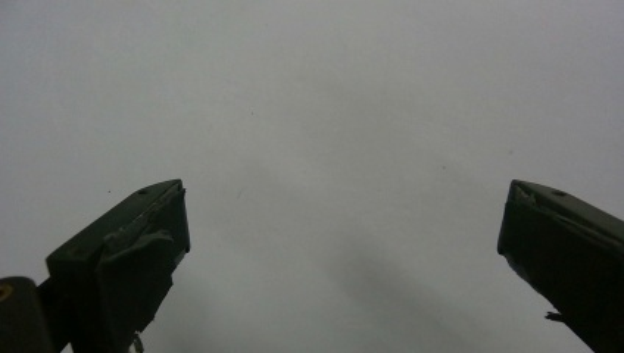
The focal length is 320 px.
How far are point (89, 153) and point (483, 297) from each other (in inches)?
8.88

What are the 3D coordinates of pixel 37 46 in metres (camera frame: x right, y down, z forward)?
(-0.205, -0.097, 0.238)

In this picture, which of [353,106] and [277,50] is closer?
[353,106]

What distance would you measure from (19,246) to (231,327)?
0.123m

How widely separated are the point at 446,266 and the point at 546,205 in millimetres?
80

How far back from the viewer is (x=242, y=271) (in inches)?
6.03

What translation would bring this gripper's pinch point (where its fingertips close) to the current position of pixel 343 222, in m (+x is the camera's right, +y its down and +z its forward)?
(0.007, 0.017, 0.048)

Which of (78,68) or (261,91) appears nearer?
(261,91)

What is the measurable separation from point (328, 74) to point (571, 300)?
17.1cm

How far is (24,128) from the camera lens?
202 mm

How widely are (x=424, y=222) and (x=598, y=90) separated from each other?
5.33 inches

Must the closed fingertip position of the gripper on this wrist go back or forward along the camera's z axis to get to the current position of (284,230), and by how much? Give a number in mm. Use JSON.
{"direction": "forward", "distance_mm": 48}

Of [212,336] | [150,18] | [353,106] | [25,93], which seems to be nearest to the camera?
[212,336]

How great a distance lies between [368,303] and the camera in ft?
0.468

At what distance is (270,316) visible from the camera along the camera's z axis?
0.143m

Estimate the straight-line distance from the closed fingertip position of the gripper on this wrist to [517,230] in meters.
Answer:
0.054

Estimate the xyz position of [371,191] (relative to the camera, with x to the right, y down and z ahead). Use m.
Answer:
(0.031, 0.008, 0.166)

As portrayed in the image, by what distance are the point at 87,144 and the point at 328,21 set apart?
7.02 inches

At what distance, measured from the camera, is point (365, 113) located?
7.44 inches

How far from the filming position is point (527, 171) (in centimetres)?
16.5

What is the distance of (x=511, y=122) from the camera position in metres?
0.179

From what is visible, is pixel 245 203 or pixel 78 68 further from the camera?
pixel 78 68

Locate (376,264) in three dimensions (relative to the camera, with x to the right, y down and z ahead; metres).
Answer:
(0.030, 0.041, 0.150)

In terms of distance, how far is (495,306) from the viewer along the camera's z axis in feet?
0.453

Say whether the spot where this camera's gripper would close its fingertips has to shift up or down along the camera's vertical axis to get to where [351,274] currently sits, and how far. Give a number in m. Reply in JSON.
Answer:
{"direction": "down", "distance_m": 0.039}

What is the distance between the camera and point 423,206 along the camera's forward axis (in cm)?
16.1

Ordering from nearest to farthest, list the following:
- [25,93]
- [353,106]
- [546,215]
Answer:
[546,215]
[353,106]
[25,93]
